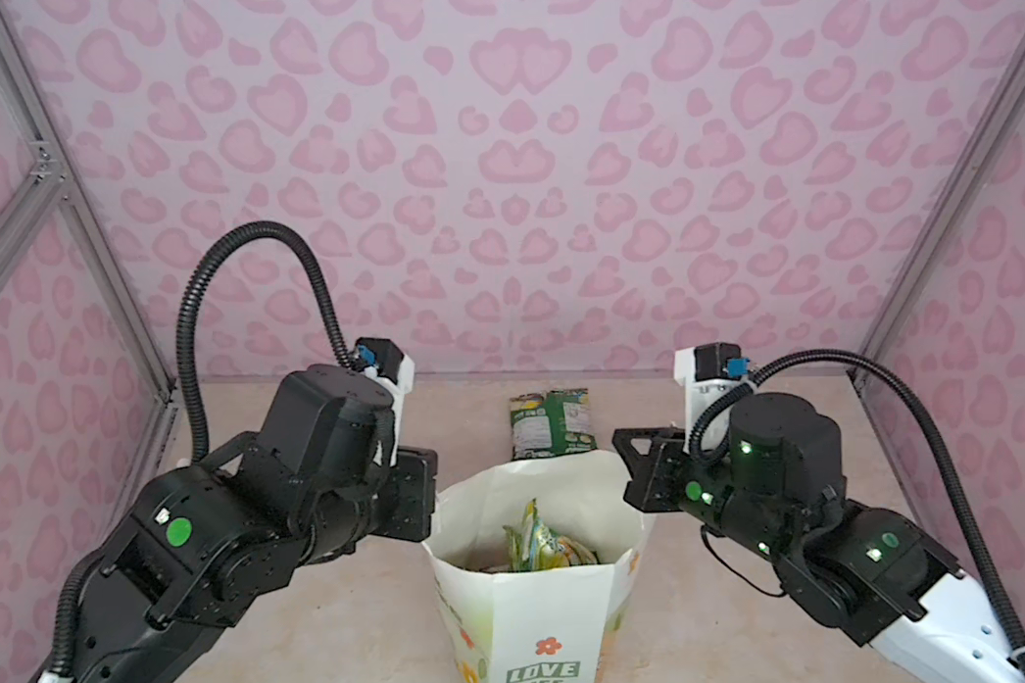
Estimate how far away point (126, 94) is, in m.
0.90
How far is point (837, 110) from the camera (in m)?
0.93
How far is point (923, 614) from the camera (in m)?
0.46
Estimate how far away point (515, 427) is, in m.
1.14
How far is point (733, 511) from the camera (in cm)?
55.8
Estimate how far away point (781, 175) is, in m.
1.00
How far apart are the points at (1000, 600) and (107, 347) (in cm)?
111.9
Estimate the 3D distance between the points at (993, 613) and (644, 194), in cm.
72.8
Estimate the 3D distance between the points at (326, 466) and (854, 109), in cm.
87.1
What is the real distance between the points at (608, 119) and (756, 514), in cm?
61.5
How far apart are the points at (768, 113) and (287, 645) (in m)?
0.92
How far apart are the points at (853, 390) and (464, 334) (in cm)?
65.8
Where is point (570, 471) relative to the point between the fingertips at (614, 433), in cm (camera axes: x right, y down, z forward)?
-3.4, 3.9, 5.9
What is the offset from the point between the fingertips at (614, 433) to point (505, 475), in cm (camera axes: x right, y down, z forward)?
-10.3, 4.2, 4.3
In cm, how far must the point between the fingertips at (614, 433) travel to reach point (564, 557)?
15.2
